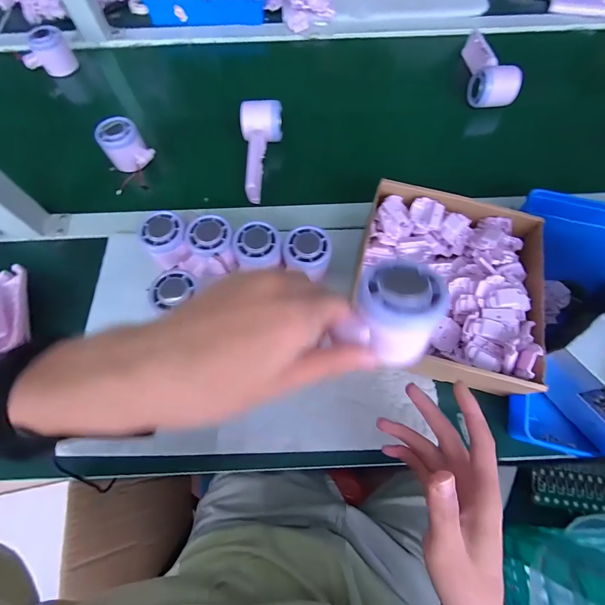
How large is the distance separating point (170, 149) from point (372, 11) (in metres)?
0.535

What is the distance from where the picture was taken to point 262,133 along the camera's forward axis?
480 millimetres

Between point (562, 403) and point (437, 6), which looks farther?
point (437, 6)

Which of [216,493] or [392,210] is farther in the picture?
[216,493]

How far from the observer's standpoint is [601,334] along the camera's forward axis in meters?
0.307

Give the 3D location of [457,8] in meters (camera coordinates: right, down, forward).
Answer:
(0.314, -0.594, 0.668)

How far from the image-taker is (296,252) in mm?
376

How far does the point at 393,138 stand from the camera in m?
1.305

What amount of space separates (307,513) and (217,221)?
16.04 inches

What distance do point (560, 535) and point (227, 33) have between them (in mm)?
985

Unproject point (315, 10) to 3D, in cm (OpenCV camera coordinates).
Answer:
(2.5, -57.3, 64.7)

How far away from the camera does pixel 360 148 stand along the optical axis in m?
1.386

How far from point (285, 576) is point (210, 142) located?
35.29 inches

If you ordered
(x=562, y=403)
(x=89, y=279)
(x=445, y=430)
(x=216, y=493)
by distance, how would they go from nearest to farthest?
(x=445, y=430)
(x=562, y=403)
(x=89, y=279)
(x=216, y=493)

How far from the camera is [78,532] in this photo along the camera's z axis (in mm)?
405

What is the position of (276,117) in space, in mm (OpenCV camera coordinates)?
(-39, -275, 491)

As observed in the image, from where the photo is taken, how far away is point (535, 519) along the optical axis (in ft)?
1.843

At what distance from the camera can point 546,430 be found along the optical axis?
353mm

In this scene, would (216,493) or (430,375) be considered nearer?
(430,375)

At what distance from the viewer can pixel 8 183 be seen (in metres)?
0.415

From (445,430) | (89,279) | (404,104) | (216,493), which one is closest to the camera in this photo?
(445,430)

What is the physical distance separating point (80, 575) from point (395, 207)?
0.570 metres

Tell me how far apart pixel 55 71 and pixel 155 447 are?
69.2 centimetres
